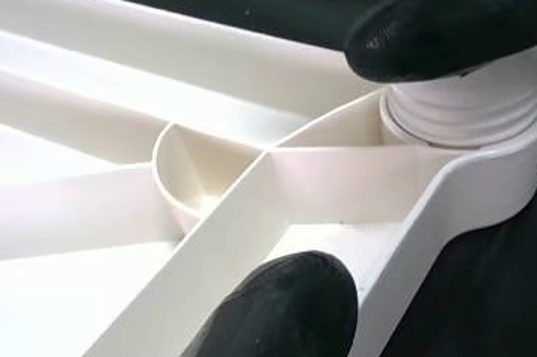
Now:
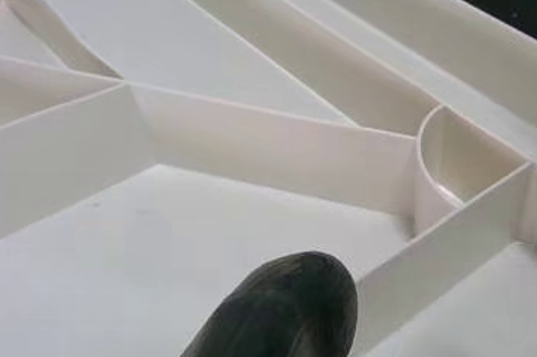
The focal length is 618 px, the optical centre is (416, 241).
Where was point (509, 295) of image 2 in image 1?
hidden
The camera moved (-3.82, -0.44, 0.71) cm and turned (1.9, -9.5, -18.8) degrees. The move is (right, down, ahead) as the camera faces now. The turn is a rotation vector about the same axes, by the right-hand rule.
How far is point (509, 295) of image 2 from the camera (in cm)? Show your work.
In image 1: hidden, so can't triangulate
Depth by eye ≈ 15.7 cm
